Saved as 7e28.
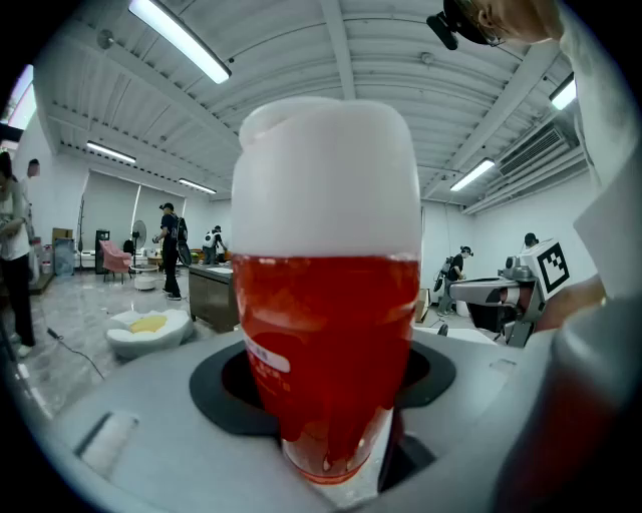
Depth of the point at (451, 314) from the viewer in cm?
252
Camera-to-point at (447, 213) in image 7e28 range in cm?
319
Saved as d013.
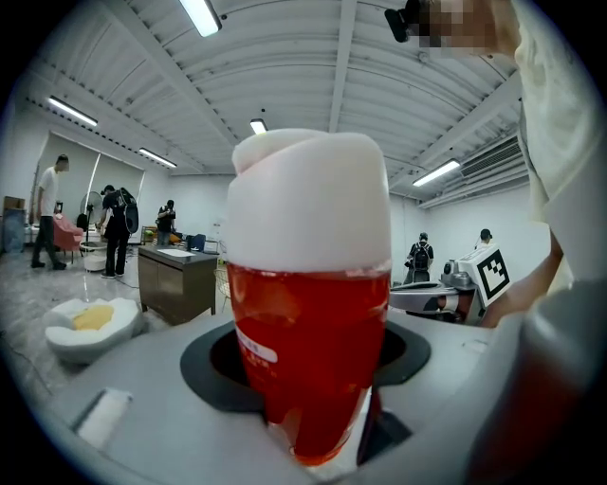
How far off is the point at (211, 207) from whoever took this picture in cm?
365
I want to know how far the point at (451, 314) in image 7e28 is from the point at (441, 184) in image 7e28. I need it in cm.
273
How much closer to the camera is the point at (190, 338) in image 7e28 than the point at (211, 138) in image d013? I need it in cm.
103
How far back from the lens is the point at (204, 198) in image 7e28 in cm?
412
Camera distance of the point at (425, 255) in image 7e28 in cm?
336
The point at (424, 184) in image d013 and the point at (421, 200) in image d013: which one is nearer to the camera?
point at (424, 184) in image d013
